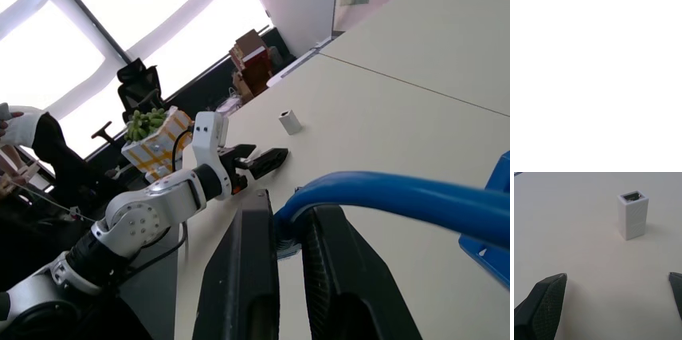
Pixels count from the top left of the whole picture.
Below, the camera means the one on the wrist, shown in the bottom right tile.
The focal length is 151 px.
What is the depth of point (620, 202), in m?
0.115
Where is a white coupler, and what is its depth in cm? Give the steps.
Location: (633, 214)
Edges: (632, 191), (634, 237)
Size in pixels = √((634 - 632)² + (237 - 191)²) = 46 px
True size ≈ 3.8 cm
Depth = focal length × true size / size in pixels = 151 × 3.8 / 46 = 12.5 cm
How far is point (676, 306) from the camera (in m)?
0.088
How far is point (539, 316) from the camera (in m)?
0.061
